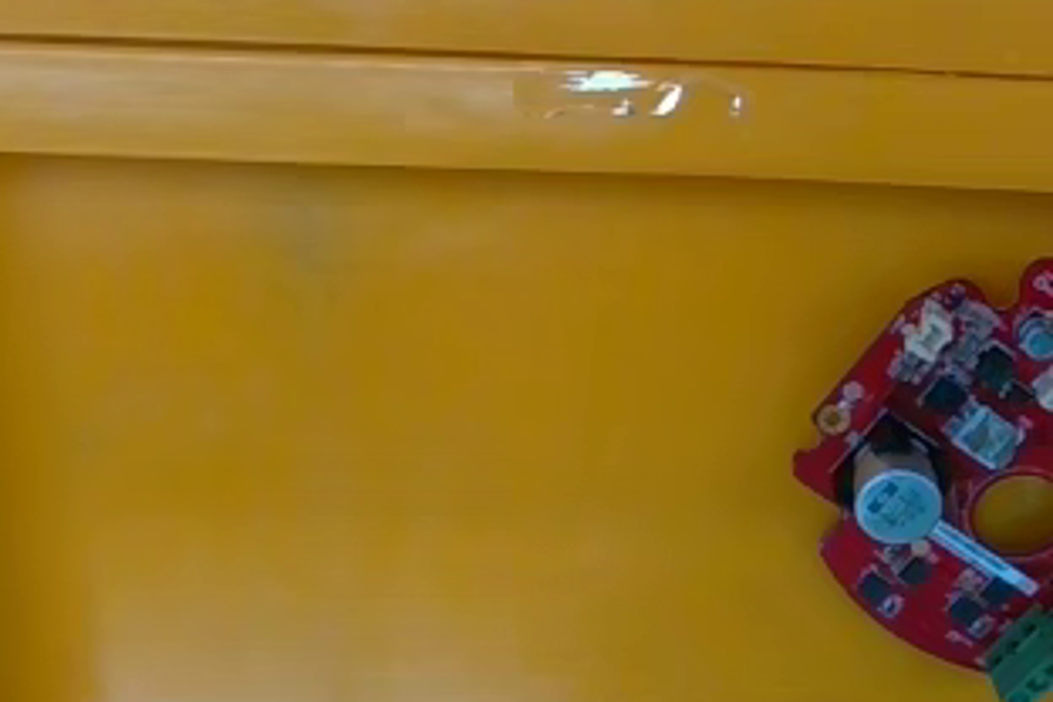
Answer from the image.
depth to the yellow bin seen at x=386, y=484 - 26.9 centimeters
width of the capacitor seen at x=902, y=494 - 1.6 centimeters
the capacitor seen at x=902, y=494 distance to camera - 24.1 centimeters
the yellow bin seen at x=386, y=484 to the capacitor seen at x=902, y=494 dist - 10.3 centimeters
